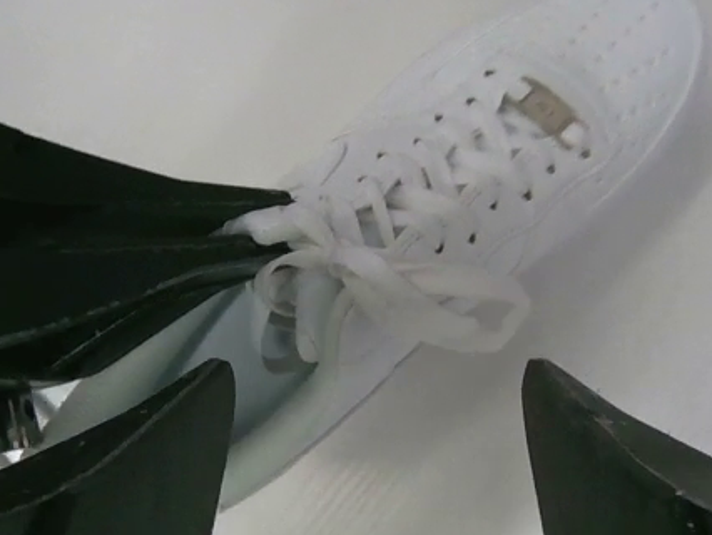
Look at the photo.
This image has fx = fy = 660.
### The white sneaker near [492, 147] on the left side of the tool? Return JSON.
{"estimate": false}

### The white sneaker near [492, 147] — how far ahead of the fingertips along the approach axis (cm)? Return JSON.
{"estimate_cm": 8.4}

